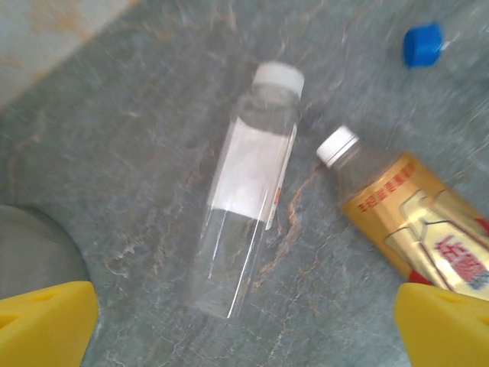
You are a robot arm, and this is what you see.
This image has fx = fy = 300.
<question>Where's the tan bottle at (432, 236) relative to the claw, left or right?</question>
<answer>Right.</answer>
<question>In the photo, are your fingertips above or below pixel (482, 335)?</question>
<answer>Above.</answer>
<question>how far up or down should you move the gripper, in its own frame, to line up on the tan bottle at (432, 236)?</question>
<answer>Down by 4.2 centimetres.</answer>
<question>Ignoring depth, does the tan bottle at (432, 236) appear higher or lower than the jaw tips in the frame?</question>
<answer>Higher.</answer>
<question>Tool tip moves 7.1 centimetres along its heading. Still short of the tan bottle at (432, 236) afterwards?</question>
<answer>Yes.</answer>
